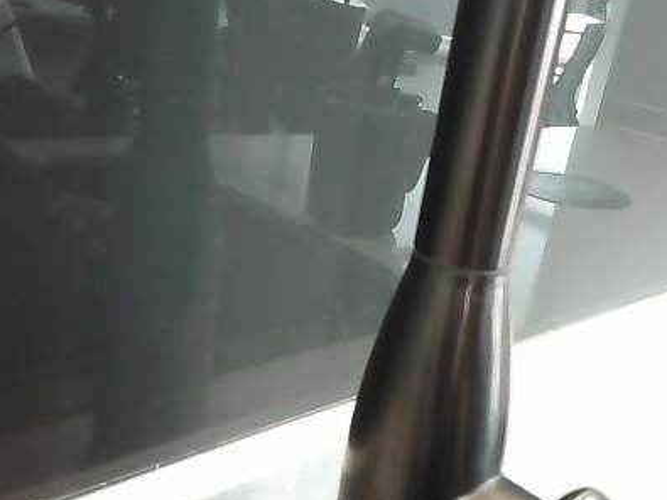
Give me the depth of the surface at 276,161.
I'd estimate 24 cm.
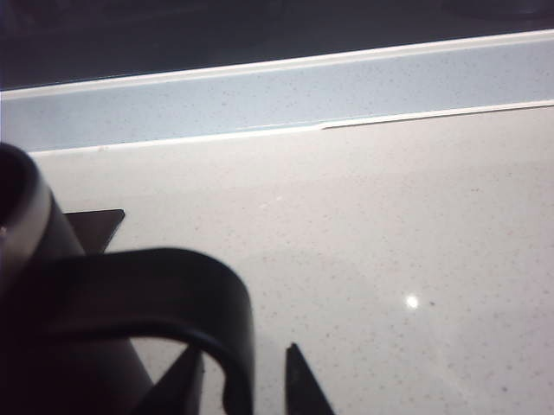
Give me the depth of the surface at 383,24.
I'd estimate 31 cm.
